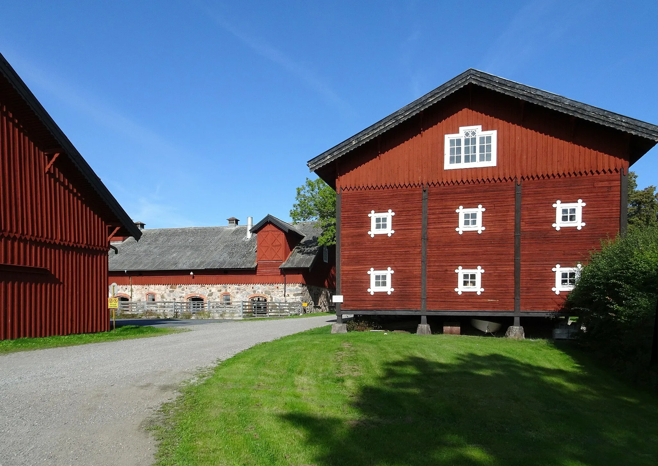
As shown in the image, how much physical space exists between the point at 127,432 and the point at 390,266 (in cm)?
1211

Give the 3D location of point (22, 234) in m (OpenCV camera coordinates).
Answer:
(-10.03, 0.05, 16.05)

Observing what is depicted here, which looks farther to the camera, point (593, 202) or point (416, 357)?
point (593, 202)

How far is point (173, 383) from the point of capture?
389 inches

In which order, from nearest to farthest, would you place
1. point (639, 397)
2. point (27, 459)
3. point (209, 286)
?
point (27, 459) < point (639, 397) < point (209, 286)

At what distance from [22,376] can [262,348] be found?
5971mm

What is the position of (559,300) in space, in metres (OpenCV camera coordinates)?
(7.64, 2.25, 16.30)

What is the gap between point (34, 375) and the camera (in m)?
10.6

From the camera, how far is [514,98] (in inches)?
669

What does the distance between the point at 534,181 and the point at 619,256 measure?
4.28 meters

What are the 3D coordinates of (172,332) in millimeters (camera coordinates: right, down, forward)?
(-6435, 4077, 20141)

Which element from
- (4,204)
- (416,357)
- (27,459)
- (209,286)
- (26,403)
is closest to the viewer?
(27,459)

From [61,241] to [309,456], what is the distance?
14.9m

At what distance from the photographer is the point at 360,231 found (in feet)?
60.0

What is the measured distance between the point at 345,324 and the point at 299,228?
24.3 meters

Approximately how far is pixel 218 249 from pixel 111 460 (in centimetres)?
3457

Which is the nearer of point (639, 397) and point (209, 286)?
point (639, 397)

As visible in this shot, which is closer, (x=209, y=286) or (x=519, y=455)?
(x=519, y=455)

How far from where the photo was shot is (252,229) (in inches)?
1458

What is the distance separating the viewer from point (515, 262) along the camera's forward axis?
54.9ft

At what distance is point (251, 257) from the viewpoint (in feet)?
124

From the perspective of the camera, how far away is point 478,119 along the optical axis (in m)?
17.3

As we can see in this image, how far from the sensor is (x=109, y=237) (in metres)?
20.4
